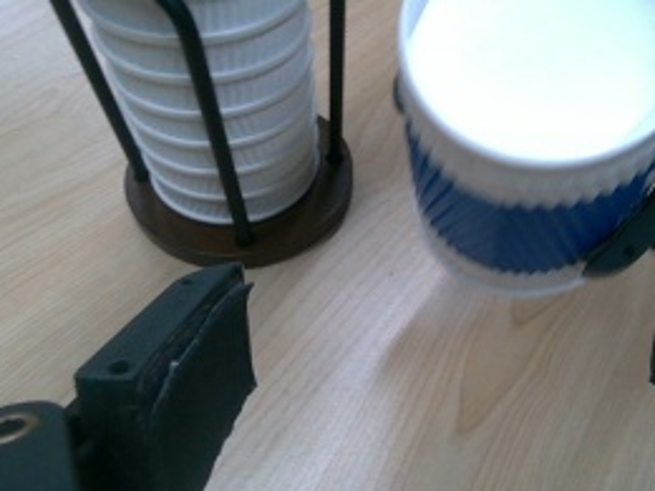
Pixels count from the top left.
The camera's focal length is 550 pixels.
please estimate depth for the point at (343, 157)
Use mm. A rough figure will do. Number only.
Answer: 276
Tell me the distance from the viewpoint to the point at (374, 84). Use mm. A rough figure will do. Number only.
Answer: 330
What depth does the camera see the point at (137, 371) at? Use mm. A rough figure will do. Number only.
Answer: 68
